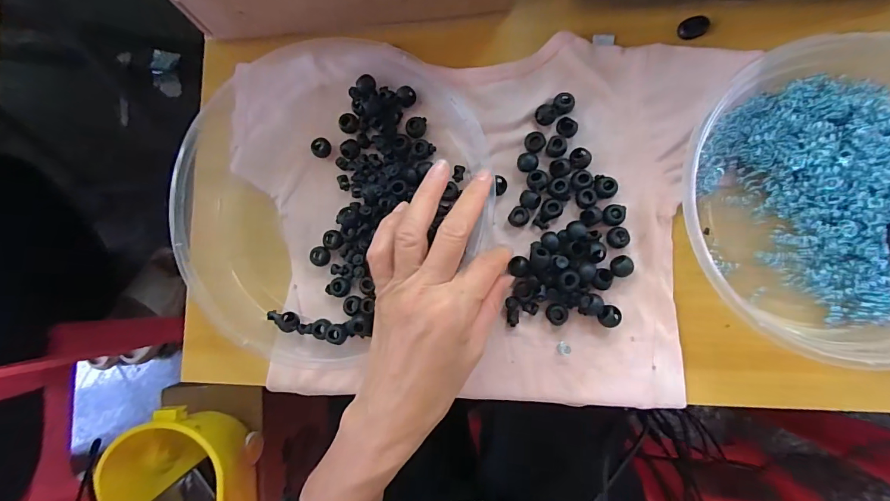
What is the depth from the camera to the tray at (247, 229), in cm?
30.7
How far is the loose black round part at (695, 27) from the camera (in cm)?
29.2
